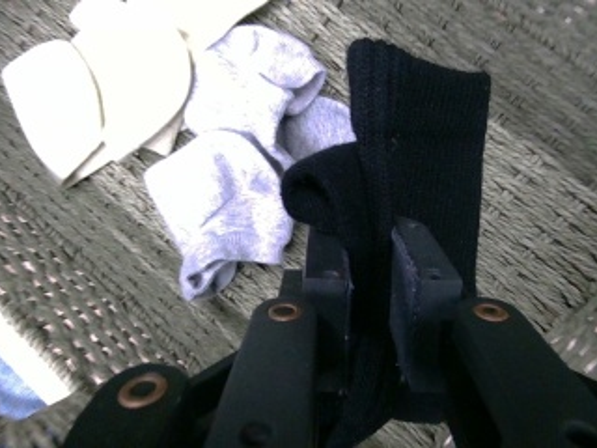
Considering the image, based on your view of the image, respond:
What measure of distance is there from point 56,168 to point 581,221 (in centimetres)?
28.2

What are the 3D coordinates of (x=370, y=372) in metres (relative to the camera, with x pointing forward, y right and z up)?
(0.093, 0.017, -0.034)

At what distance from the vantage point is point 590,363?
0.476 ft

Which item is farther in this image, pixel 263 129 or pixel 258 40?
pixel 258 40

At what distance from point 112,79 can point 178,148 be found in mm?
54

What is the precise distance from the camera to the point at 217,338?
237 mm

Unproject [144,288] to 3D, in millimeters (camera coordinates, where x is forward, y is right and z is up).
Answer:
(249, -91, -39)

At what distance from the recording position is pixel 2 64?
10.56 inches

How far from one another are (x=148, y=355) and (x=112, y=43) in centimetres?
17.6

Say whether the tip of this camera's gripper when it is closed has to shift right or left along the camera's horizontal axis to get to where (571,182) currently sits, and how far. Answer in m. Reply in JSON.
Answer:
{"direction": "right", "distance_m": 0.111}

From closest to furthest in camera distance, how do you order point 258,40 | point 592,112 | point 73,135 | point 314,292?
point 314,292 → point 592,112 → point 258,40 → point 73,135

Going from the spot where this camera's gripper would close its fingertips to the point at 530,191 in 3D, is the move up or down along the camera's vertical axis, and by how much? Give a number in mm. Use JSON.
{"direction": "up", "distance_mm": 22}

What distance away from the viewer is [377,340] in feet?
0.303

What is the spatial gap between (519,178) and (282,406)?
179mm

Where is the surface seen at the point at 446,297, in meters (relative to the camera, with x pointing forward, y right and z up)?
(0.074, 0.028, -0.014)

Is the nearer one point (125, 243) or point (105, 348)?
point (105, 348)

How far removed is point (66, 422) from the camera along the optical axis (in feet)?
0.542

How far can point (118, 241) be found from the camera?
25.2 centimetres

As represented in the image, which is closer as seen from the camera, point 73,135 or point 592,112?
point 592,112

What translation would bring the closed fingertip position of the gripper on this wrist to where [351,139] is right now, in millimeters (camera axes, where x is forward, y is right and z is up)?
(90, 10, 49)

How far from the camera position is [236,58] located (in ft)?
0.697

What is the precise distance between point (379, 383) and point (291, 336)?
40 mm

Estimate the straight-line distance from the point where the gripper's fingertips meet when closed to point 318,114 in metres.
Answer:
0.111

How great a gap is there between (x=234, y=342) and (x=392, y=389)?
0.151 m

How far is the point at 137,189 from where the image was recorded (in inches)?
9.68

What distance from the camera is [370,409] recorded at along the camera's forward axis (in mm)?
96

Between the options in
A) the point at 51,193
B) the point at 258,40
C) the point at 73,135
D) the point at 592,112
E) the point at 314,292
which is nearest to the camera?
the point at 314,292
